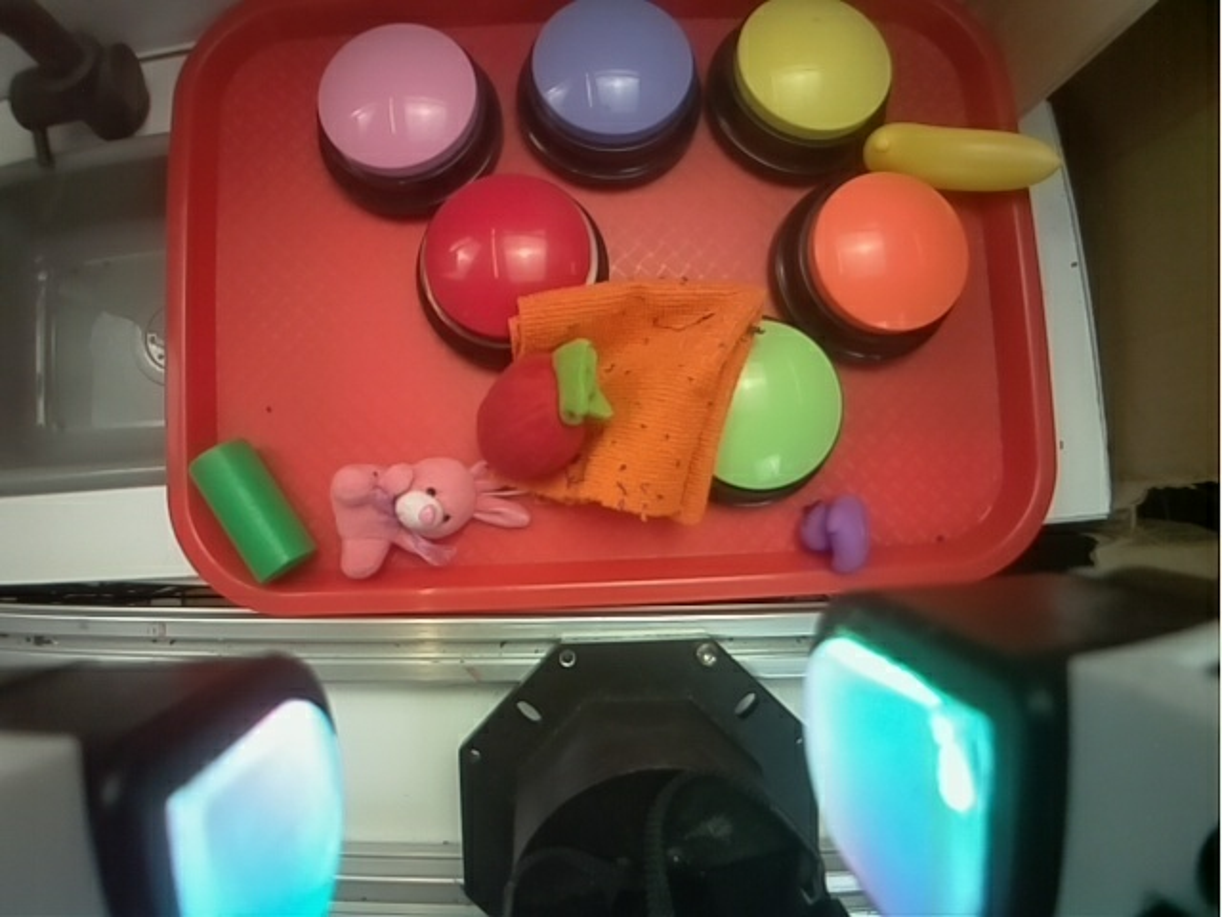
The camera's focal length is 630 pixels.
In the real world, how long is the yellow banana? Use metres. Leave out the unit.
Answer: 0.086
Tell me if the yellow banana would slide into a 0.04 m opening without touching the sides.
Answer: yes
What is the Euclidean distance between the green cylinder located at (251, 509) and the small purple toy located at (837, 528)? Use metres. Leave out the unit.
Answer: 0.246
